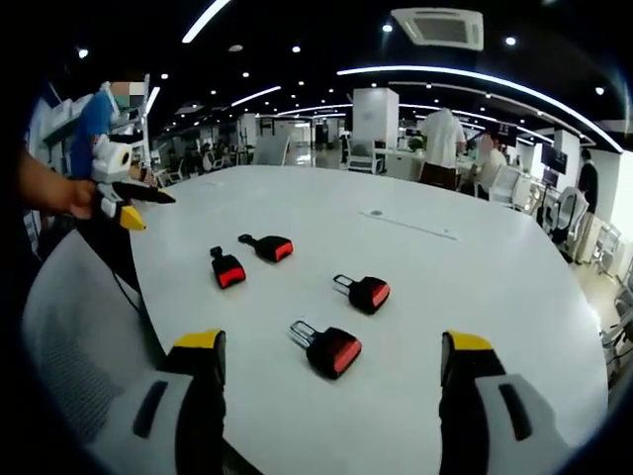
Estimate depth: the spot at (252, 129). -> ~599.4cm
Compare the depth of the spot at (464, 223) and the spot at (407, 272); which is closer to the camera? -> the spot at (407, 272)
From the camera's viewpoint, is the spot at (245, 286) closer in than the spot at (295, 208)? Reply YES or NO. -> YES
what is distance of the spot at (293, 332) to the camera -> ~25.0cm
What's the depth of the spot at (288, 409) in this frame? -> ~15.8cm
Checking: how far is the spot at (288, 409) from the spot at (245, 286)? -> ~21.7cm
